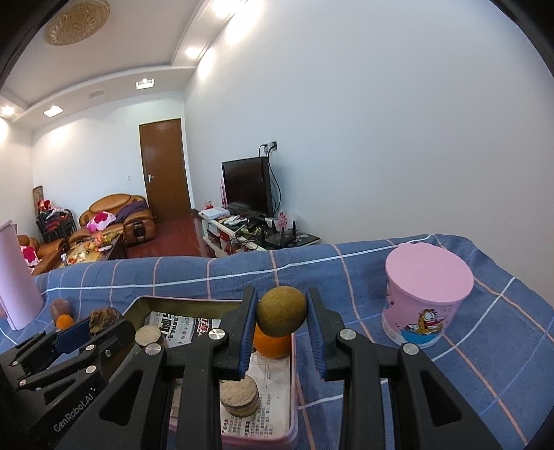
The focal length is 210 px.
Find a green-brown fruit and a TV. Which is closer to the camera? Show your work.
Green-brown fruit: at (281, 310), depth ≈ 10.3 cm
TV: at (247, 181), depth ≈ 168.7 cm
Comparison: 10.3 < 168.7
Answer: green-brown fruit
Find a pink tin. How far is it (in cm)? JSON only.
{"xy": [429, 281], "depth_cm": 16.1}
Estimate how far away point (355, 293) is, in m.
0.257
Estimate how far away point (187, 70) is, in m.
2.604
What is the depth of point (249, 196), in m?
1.707
